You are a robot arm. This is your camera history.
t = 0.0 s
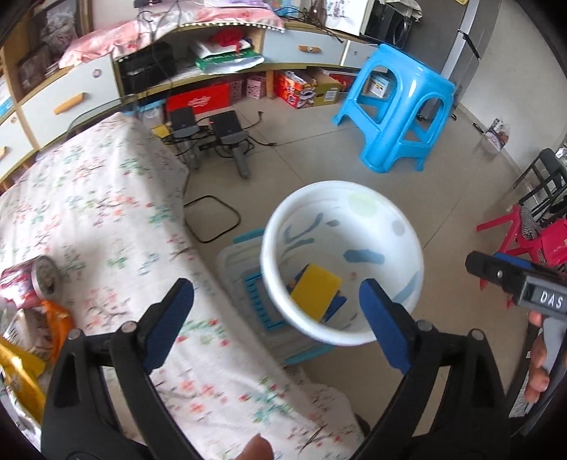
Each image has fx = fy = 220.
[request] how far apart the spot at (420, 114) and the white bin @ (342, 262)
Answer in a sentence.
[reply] It's about 147.6 centimetres.
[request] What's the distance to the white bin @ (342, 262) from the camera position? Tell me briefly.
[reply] Roughly 38.8 centimetres.
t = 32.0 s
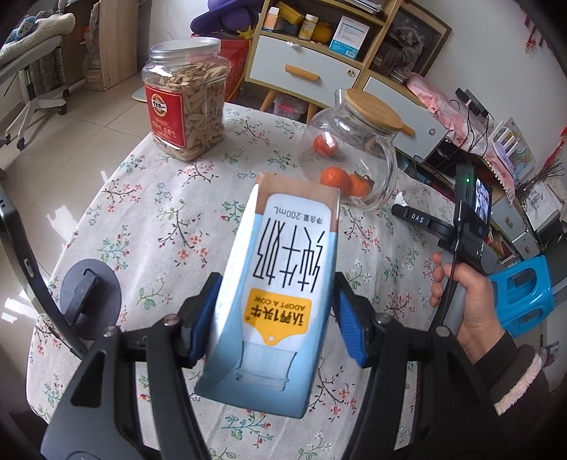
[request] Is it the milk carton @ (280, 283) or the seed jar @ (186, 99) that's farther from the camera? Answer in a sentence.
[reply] That's the seed jar.
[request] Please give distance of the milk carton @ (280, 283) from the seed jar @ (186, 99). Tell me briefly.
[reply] Roughly 21.4 centimetres in a straight line.
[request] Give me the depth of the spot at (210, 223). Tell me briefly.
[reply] 22.5 centimetres or so.
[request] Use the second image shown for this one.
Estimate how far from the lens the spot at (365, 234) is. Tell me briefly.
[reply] Roughly 27.1 centimetres from the viewpoint.
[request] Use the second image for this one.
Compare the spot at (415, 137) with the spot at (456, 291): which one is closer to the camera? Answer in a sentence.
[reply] Pretty sure it's the spot at (456, 291).
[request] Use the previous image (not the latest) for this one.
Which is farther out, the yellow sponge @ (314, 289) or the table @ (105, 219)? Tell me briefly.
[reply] The yellow sponge, I'd say.
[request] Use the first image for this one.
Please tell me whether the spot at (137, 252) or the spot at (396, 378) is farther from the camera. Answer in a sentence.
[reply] It would be the spot at (396, 378).
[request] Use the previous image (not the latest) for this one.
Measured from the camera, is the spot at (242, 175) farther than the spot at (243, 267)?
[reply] Yes
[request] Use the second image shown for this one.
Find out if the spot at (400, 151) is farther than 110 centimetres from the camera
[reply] No
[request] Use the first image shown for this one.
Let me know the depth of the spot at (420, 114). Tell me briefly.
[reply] About 117.2 centimetres.
